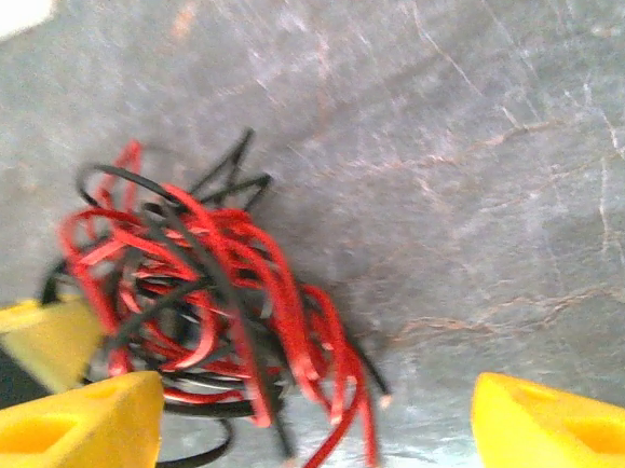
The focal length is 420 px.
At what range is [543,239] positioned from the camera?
0.122 meters

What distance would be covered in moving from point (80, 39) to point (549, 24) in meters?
0.251

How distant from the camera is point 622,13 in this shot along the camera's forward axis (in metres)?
0.114

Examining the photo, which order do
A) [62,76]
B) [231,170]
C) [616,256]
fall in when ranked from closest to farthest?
[616,256], [231,170], [62,76]

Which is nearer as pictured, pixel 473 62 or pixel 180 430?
pixel 473 62

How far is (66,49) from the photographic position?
0.850ft

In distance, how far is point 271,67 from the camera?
0.176m

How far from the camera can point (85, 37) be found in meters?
0.248

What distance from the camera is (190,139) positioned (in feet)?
0.654

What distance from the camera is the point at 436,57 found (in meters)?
0.140

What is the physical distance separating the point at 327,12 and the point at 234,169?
7.3 cm

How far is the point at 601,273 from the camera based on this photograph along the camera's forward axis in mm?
114

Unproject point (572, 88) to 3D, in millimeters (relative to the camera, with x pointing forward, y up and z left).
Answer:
(119, 42, -75)

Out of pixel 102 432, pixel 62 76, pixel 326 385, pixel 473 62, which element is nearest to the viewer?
pixel 102 432

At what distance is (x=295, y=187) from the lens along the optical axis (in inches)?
6.61

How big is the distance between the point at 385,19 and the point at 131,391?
0.142 meters

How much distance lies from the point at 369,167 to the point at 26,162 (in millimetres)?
247

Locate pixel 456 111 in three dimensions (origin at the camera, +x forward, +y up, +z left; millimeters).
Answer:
(136, 40, -47)

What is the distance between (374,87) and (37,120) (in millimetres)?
236

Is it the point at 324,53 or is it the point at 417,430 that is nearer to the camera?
the point at 417,430

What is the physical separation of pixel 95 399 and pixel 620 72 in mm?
150

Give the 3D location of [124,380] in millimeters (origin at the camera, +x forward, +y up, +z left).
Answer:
(86, -30, 38)

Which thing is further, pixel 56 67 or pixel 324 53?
pixel 56 67
